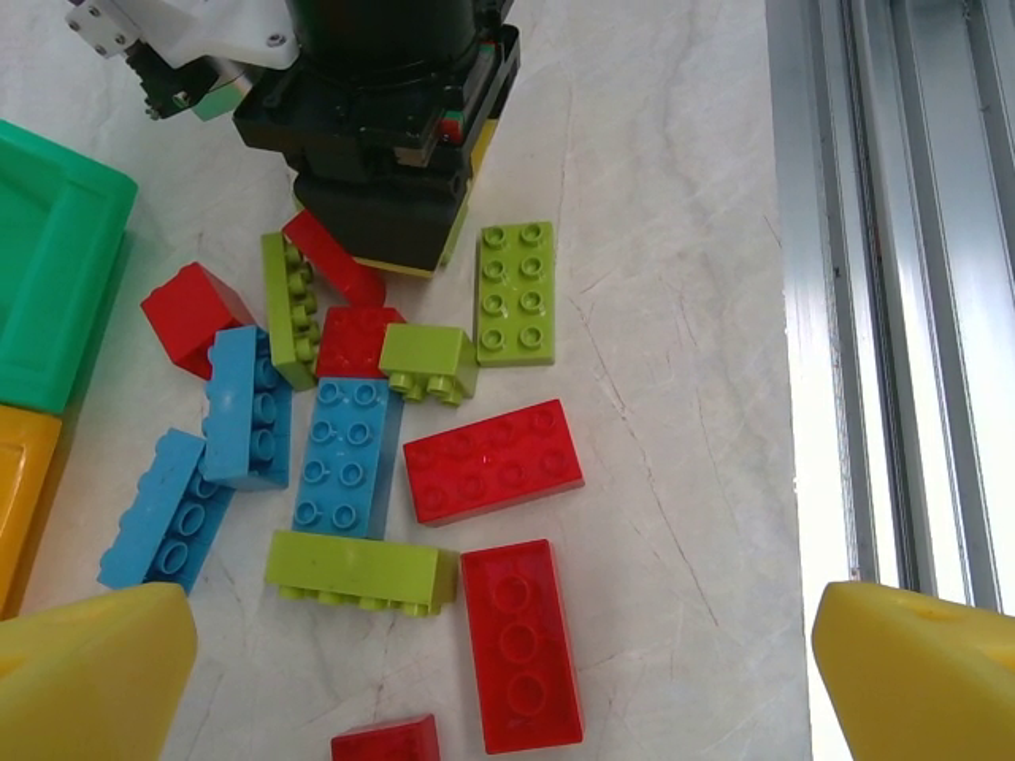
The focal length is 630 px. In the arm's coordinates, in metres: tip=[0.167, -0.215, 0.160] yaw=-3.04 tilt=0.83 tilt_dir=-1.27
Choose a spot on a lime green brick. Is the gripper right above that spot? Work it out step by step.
Lime green brick: pixel (424, 357)
Going straight down, the gripper lands at: (585, 613)
Error right in the picture: about -0.053 m
Error up in the picture: about 0.093 m
Picture right, in the arm's axes = (cos(yaw), sin(yaw)) = (cos(-3.04), sin(-3.04)) = (-0.995, -0.101)
Picture up, in the arm's axes = (-sin(yaw), cos(yaw)) = (0.101, -0.995)
Move = error right * picture right + error up * picture up = -0.053 * (-0.995, -0.101) + 0.093 * (0.101, -0.995) = (0.062, -0.087) m
Goal = tip + move = (0.167, -0.215) + (0.062, -0.087) = (0.229, -0.302) m
Distance to move = sqrt(0.062^2 + (-0.087)^2) = 0.107 m
Lined up (within 0.02 m)? 0.107 >= 0.02, so no
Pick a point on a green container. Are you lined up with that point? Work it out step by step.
Green container: pixel (65, 205)
Going straight down, the gripper lands at: (585, 613)
Error right in the picture: about -0.224 m
Error up in the picture: about 0.177 m
Picture right, in the arm's axes = (cos(yaw), sin(yaw)) = (cos(-3.04), sin(-3.04)) = (-0.995, -0.101)
Picture up, in the arm's axes = (-sin(yaw), cos(yaw)) = (0.101, -0.995)
Move = error right * picture right + error up * picture up = -0.224 * (-0.995, -0.101) + 0.177 * (0.101, -0.995) = (0.241, -0.153) m
Goal = tip + move = (0.167, -0.215) + (0.241, -0.153) = (0.408, -0.368) m
Distance to move = sqrt(0.241^2 + (-0.153)^2) = 0.285 m
Lined up (within 0.02 m)? 0.285 >= 0.02, so no
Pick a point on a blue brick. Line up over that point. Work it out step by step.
Blue brick: pixel (170, 523)
Going straight down, the gripper lands at: (585, 613)
Error right in the picture: about -0.154 m
Error up in the picture: about 0.033 m
Picture right, in the arm's axes = (cos(yaw), sin(yaw)) = (cos(-3.04), sin(-3.04)) = (-0.995, -0.101)
Picture up, in the arm's axes = (-sin(yaw), cos(yaw)) = (0.101, -0.995)
Move = error right * picture right + error up * picture up = -0.154 * (-0.995, -0.101) + 0.033 * (0.101, -0.995) = (0.157, -0.017) m
Goal = tip + move = (0.167, -0.215) + (0.157, -0.017) = (0.324, -0.232) m
Distance to move = sqrt(0.157^2 + (-0.017)^2) = 0.158 m
Lined up before moving (within 0.02 m)? 0.158 >= 0.02, so no
